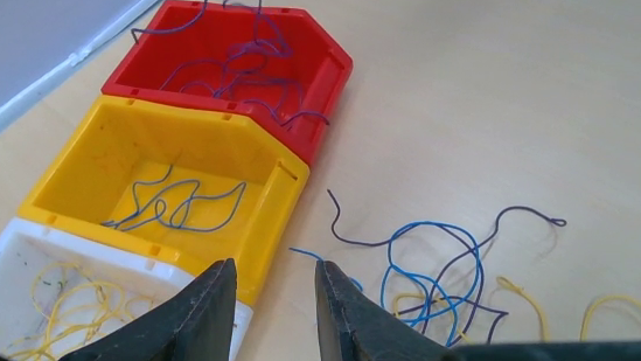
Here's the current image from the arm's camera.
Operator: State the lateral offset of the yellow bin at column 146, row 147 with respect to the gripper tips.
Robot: 123 mm left
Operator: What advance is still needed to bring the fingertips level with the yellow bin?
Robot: around 225 mm
